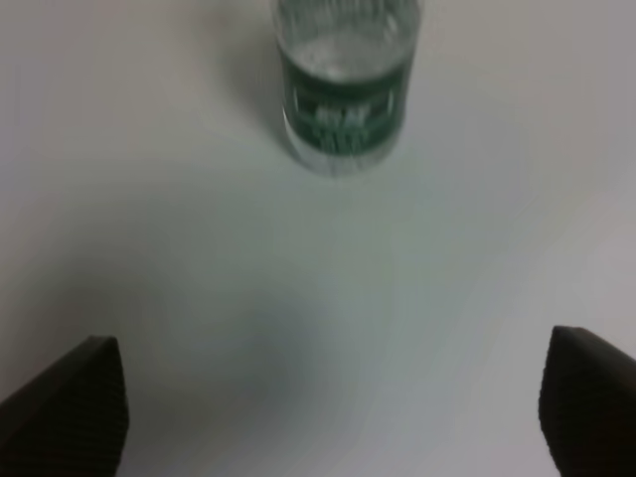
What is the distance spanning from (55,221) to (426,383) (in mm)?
193

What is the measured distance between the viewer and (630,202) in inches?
11.58

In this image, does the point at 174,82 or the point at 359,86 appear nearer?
the point at 359,86

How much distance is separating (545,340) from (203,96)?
0.212m

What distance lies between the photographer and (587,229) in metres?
0.288

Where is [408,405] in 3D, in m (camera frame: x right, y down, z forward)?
(0.040, 0.069, 0.255)

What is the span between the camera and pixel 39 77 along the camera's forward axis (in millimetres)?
334

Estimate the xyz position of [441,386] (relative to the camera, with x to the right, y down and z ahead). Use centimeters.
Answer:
(5.4, 6.2, 25.9)

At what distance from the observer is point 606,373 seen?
0.094m

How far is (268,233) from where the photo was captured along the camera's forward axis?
0.957 feet

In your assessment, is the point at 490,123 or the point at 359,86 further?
the point at 490,123

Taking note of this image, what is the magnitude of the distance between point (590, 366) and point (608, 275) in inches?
7.91

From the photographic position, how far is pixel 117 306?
0.277 m

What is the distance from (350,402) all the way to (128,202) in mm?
147

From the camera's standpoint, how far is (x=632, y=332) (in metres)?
0.267

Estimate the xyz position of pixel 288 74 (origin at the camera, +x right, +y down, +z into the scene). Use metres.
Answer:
(-0.011, -0.069, 0.246)

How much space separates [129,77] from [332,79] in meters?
0.153

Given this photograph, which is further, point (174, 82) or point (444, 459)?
point (174, 82)

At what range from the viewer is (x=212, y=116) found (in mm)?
321

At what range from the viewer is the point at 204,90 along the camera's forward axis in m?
0.328

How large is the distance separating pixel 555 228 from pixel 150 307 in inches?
7.66
